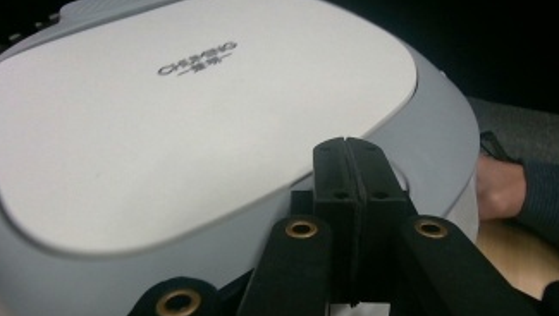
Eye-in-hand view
Input: Depth of the spot at pixel (504, 224) from the viewer, in meters?
Output: Estimated at 0.386 m.
Input: Work out how far the spot at pixel (511, 181) is from the spot at pixel (511, 201). In meters, please.
Output: Somewhere around 0.019 m.
Input: Distance from camera to the spot at pixel (511, 201): does it exceed 0.26 m?
Output: Yes.
Input: What is the true 3D distance from the spot at pixel (504, 224) to the spot at pixel (540, 251), in meters?
Output: That's roughly 0.042 m.
Input: Tell me the distance between the camera and the spot at pixel (540, 251). In meters, please.
Output: Estimated at 0.360 m.
Input: Next, the distance between the spot at pixel (482, 174) and the spot at pixel (427, 14). In meters, please.
Output: It's about 0.930 m.
Input: Estimate the distance between the camera and the spot at pixel (511, 181). In meters, please.
Output: Estimated at 0.335 m.
Input: does the spot at pixel (482, 174) sit closer to the lens than the spot at pixel (427, 14) does
Output: Yes.
